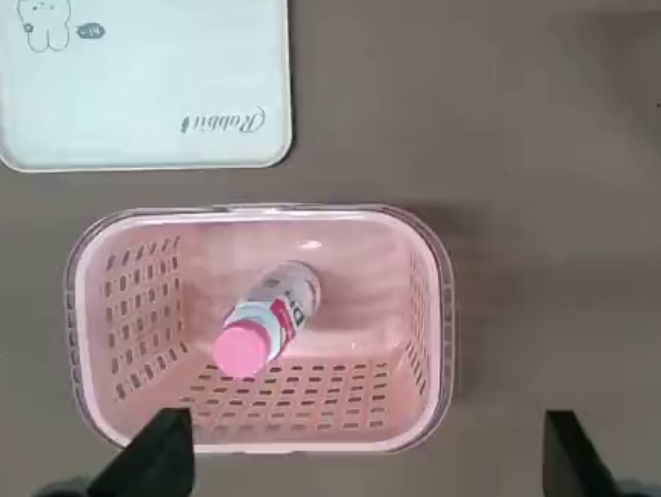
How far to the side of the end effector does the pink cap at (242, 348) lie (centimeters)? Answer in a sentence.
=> The side-to-side move that centers the gripper on the pink cap at (242, 348) is 11.4 cm left.
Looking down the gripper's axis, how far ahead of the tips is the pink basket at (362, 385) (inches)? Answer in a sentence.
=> The forward offset of the pink basket at (362, 385) from the gripper's fingertips along the approach axis is 15.8 in.
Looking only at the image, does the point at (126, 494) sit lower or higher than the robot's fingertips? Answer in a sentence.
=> The point at (126, 494) is lower in the image.
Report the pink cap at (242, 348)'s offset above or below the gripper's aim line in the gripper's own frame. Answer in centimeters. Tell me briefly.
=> It's 7.3 cm down in the gripper's frame.
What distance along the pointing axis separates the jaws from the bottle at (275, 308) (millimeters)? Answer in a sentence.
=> The bottle at (275, 308) lies ahead of the gripper tips, along the gripper axis, by 317 mm.
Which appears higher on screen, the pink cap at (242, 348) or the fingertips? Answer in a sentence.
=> In the image, the pink cap at (242, 348) appears higher than the fingertips.
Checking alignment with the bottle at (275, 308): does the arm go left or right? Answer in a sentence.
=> Relative to the end effector, the bottle at (275, 308) falls on the left.
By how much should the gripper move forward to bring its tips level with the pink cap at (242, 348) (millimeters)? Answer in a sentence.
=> The axial distance from the jaws to the pink cap at (242, 348) is 267 mm.
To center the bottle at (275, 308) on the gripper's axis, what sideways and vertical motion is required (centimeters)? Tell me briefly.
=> The gripper should go 10.0 cm left and 5.7 cm down.
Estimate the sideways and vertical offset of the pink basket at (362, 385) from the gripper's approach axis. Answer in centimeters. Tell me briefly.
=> Shift 3.9 cm left and 15.6 cm down.
